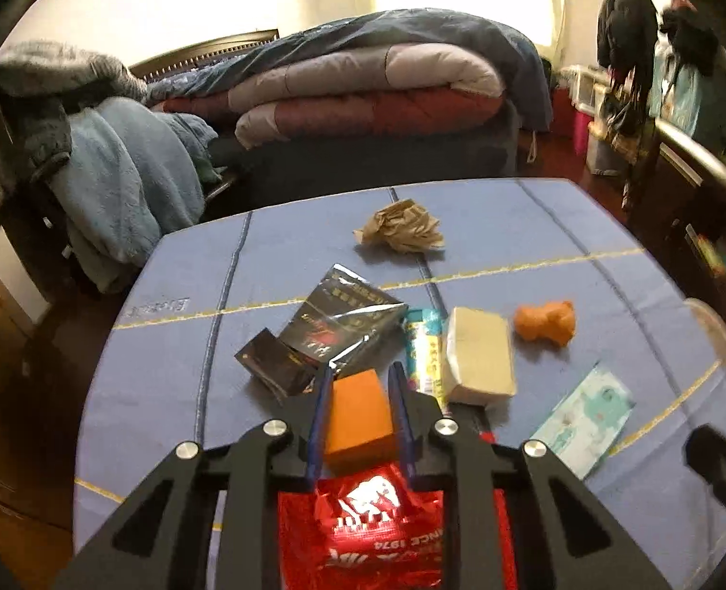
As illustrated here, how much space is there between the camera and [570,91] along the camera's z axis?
58.82 inches

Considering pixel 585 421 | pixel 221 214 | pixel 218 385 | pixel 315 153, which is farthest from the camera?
pixel 221 214

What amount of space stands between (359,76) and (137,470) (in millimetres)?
563

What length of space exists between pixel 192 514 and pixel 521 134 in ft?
1.952

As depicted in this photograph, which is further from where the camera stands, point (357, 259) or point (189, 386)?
point (357, 259)

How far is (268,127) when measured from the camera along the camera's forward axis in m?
0.513

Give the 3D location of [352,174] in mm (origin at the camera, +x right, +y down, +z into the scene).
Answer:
(-20, -224, 517)

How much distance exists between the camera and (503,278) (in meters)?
0.209

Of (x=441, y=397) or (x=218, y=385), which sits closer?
(x=441, y=397)

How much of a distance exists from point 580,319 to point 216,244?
34.4 centimetres

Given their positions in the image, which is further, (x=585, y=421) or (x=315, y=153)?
(x=315, y=153)

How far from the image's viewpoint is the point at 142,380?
0.175 meters

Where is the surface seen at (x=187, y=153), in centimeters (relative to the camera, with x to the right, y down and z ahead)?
(-34.9, -28.3, 46.0)

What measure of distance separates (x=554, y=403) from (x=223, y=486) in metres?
0.169

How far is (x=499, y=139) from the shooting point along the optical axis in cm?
39.2

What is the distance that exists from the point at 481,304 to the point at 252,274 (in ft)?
0.612

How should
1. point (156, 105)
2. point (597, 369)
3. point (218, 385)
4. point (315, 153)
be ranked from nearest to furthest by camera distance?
1. point (597, 369)
2. point (218, 385)
3. point (315, 153)
4. point (156, 105)

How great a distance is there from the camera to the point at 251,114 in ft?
1.695

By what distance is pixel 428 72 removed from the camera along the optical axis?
336 mm

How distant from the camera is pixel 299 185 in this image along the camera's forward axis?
1.939 ft

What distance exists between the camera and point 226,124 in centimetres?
59.1

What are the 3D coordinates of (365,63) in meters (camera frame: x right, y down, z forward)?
(0.004, -0.375, 0.367)

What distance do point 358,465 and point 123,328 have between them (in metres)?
0.260
